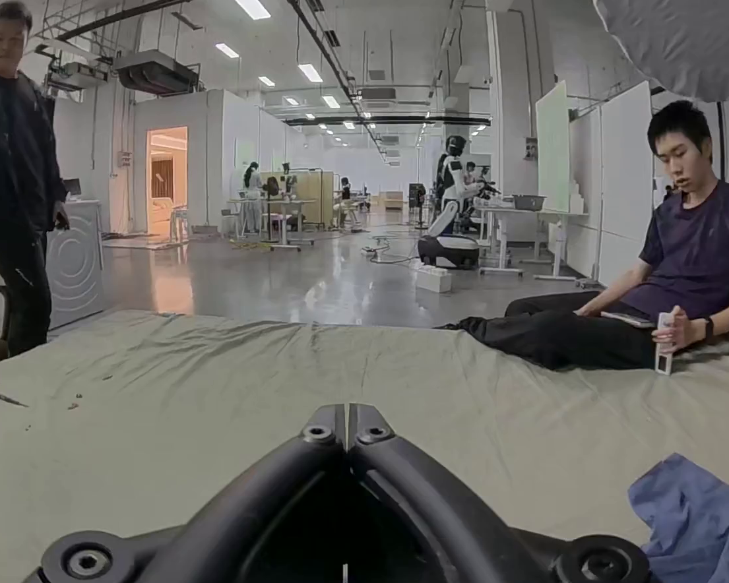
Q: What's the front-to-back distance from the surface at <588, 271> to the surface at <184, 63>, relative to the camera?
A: The surface at <184, 63> sits 2.41 metres further back.
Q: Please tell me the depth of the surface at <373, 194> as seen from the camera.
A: The surface at <373, 194> sits about 7.23 metres away.
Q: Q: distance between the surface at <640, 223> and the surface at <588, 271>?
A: roughly 1.12 metres
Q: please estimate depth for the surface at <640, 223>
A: It's about 2.45 metres away.
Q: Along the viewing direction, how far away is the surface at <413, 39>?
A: It's 6.58 metres away.
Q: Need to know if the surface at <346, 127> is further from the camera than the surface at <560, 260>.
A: Yes.
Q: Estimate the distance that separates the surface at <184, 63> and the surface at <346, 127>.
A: Roughly 3.60 metres in a straight line.
